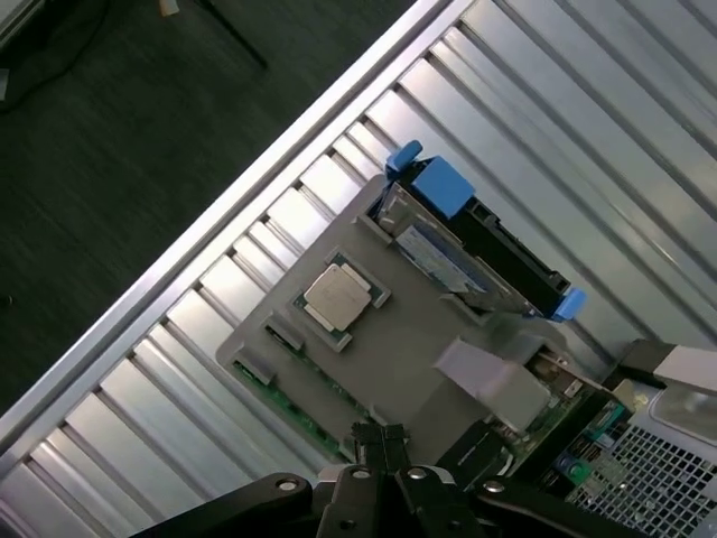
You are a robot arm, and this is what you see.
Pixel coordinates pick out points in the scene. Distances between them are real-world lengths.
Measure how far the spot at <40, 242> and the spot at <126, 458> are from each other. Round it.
My estimate is 110 cm.

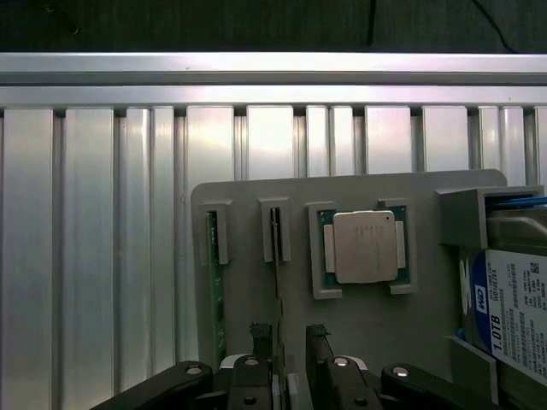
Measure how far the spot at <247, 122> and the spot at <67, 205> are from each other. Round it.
My estimate is 13 cm.

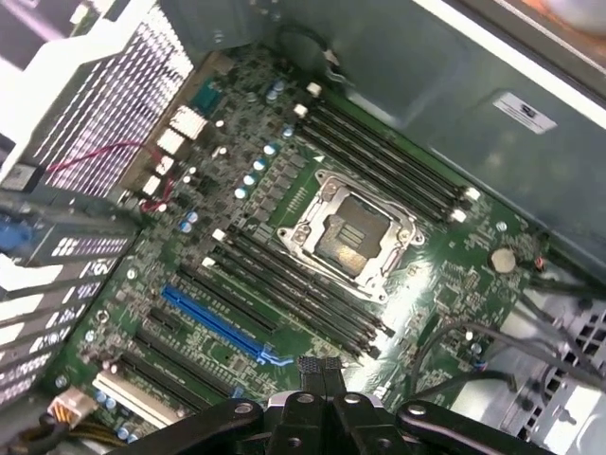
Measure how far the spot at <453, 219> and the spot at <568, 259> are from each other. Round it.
My estimate is 12 cm.

